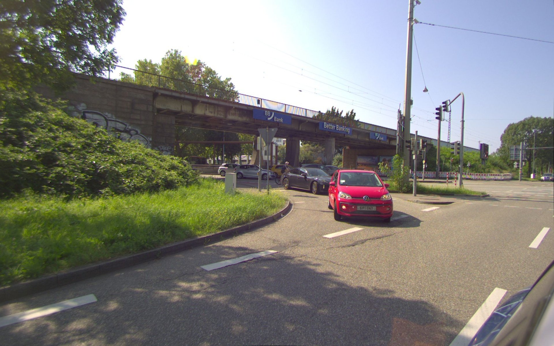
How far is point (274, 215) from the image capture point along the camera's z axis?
843 cm

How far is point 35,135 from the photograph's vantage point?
9641mm

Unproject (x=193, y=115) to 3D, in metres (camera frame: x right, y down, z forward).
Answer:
(-7.10, -4.61, 25.48)

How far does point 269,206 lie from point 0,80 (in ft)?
27.3

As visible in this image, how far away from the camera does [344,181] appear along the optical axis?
10045mm

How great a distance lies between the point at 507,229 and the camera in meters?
7.05

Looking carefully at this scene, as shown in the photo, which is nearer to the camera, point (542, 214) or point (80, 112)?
point (542, 214)

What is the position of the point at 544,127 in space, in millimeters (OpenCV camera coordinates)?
(54759, -8133, 57872)

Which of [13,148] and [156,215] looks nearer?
[156,215]

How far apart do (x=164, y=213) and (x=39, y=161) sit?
5.21 metres

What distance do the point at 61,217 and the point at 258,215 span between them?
15.0ft

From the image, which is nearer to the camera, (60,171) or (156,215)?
(156,215)

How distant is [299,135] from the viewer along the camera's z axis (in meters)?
42.7

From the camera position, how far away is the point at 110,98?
60.9ft

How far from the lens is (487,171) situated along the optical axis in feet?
152

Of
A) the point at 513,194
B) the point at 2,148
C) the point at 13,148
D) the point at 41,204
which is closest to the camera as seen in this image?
the point at 41,204

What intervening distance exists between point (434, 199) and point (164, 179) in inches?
457

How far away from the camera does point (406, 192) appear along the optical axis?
55.6 feet

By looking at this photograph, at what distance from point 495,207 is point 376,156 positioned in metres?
41.0

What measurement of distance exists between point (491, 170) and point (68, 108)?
6115 cm

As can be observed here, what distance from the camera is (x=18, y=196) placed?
24.6 feet

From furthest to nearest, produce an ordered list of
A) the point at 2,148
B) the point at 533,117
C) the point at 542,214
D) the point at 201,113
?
the point at 533,117 → the point at 201,113 → the point at 542,214 → the point at 2,148

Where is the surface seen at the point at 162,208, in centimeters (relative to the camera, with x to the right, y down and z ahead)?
(-283, 95, 734)
